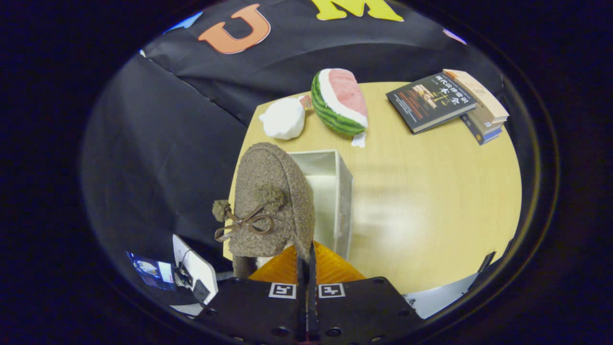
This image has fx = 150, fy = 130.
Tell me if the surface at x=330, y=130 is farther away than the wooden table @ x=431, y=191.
yes

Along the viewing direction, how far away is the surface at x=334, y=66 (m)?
0.505m

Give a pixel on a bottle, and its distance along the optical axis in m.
I don't see any bottle in this image.

